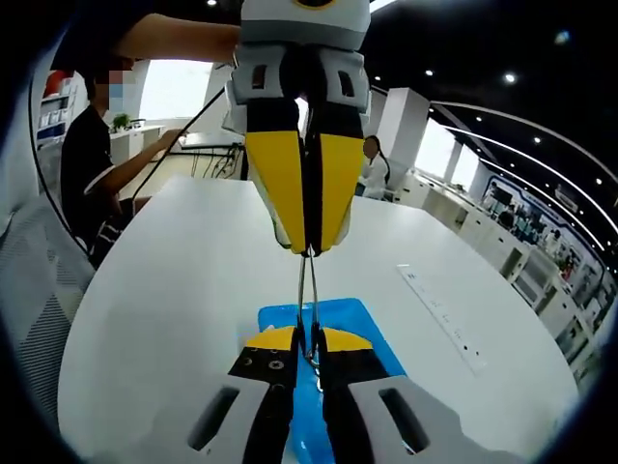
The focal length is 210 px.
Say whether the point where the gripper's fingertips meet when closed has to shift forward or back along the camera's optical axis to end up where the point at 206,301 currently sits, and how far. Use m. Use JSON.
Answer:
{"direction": "forward", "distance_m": 0.107}

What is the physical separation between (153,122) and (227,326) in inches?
193.94

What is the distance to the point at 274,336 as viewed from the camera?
90 millimetres

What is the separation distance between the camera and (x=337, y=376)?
64 millimetres

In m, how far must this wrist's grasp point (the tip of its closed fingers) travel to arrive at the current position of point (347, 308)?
0.12

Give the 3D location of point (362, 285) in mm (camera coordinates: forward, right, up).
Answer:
(341, 91, -85)

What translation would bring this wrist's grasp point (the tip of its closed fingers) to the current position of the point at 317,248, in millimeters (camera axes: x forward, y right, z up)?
(-49, -1, 57)

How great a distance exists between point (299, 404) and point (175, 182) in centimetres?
66.0

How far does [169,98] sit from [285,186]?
4.89 metres

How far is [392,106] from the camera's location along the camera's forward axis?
3.38m

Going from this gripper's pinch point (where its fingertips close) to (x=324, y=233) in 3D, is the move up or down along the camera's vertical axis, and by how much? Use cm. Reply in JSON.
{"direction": "up", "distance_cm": 6.3}

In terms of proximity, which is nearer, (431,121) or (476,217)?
(476,217)

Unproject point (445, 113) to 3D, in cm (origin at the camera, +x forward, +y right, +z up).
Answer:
(339.3, 321.2, 292.0)

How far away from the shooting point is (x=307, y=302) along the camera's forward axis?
0.925ft

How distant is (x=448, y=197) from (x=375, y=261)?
9.334 feet

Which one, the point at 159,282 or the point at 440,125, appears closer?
the point at 159,282

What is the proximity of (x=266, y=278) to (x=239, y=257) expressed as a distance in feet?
0.21

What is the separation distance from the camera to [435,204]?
8.849ft

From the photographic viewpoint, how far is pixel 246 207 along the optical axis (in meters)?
0.49

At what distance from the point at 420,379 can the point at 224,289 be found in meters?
0.30

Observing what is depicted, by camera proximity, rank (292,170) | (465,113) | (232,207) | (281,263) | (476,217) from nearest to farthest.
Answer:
(292,170), (281,263), (232,207), (476,217), (465,113)

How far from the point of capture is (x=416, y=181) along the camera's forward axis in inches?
112.53

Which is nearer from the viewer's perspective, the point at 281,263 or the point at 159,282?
the point at 159,282

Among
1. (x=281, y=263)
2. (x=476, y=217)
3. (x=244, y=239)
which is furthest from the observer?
(x=476, y=217)

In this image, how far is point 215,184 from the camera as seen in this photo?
1.927ft

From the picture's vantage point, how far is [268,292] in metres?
0.28

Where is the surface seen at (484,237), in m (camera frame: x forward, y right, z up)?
(1.760, 2.048, -0.005)
